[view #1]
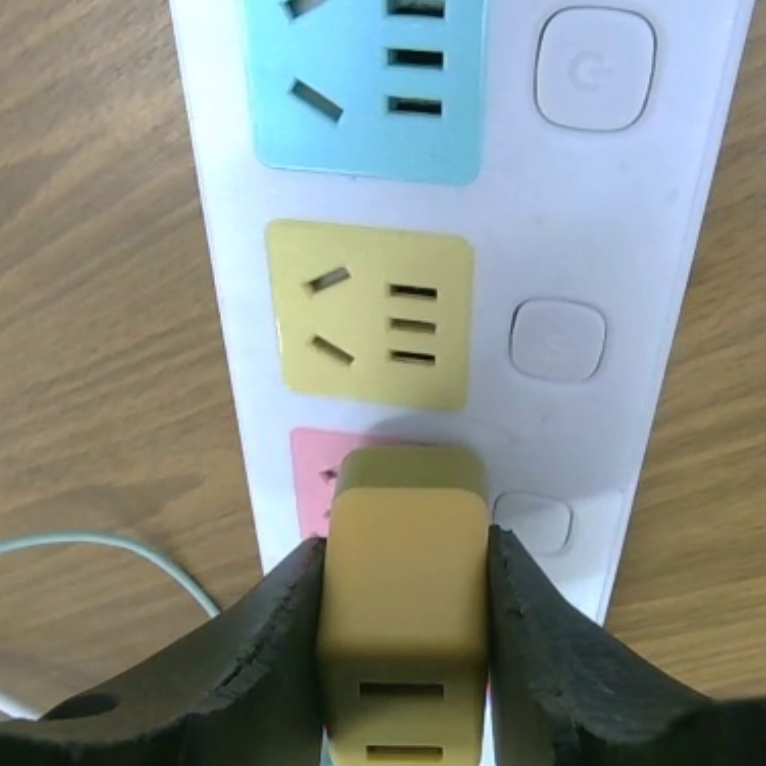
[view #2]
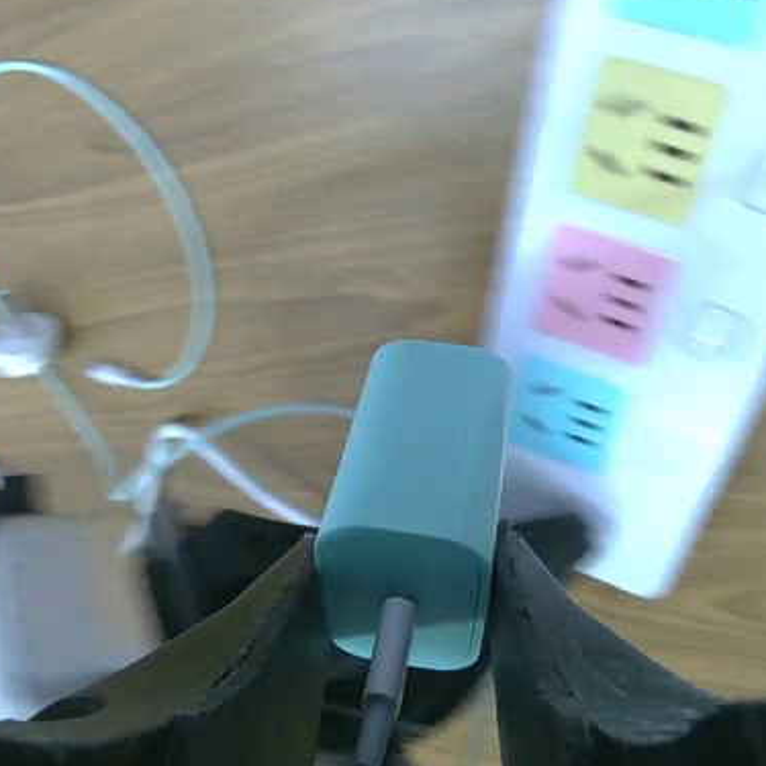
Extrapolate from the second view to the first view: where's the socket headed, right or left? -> left
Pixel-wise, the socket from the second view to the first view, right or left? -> left
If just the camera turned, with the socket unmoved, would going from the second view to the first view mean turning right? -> yes
